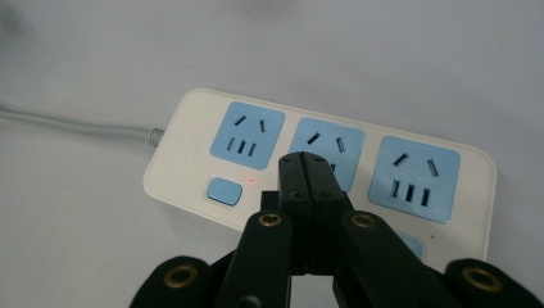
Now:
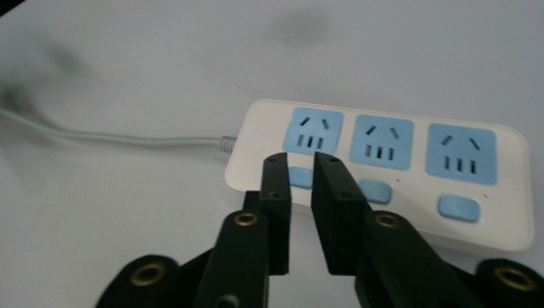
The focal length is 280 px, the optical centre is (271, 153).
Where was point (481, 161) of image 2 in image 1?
[437, 190]
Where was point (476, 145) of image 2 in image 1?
[435, 169]
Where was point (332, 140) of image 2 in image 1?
[267, 147]
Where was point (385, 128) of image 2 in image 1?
[330, 138]
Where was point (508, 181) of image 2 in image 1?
[464, 220]
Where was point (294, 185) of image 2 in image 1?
[217, 200]
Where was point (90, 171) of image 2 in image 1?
[20, 154]
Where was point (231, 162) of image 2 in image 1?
[152, 163]
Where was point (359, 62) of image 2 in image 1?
[326, 46]
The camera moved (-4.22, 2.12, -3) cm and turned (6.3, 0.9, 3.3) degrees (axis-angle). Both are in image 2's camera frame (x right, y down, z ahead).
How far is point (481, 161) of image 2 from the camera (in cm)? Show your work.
In image 1: (437, 190)
Lens distortion: small
Corrected for the turn = (437, 190) rotated by (-6.3, -0.9, -3.3) degrees = (437, 212)
Disparity in y = 212 - 161 = 51 px
Pixels from centre = 212 - 153 = 59 px
Depth = (focal length · move down - pixels from centre · move ahead) / disparity = (280 · 2.12 - 59 · (-3)) / 51 = (593.6 - (-177)) / 51 = 770.6 / 51 = 15.1 cm
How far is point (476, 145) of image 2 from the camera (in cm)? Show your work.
In image 1: (435, 169)
Lens distortion: small
Corrected for the turn = (435, 169) rotated by (-6.3, -0.9, -3.3) degrees = (432, 190)
Disparity in y = 190 - 145 = 45 px
Pixels from centre = 190 - 153 = 37 px
Depth = (focal length · move down - pixels from centre · move ahead) / disparity = (280 · 2.12 - 37 · (-3)) / 45 = (593.6 - (-111)) / 45 = 704.6 / 45 = 15.7 cm
